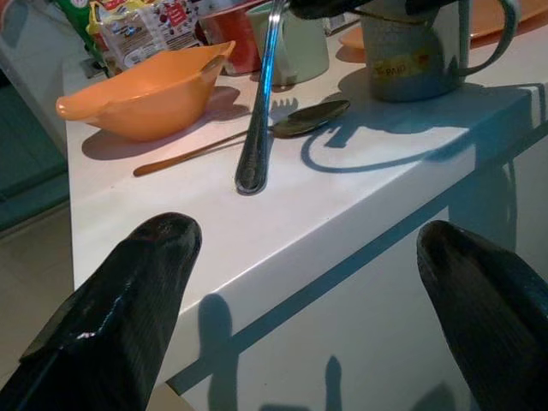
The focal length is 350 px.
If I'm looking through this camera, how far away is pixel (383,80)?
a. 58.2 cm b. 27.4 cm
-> b. 27.4 cm
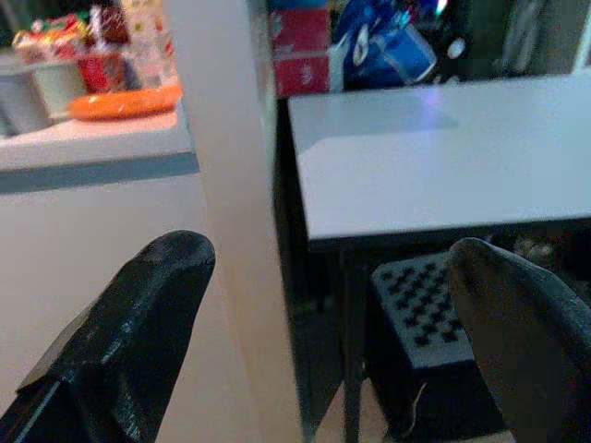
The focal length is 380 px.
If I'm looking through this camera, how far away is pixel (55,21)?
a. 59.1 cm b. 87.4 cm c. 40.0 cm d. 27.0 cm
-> b. 87.4 cm
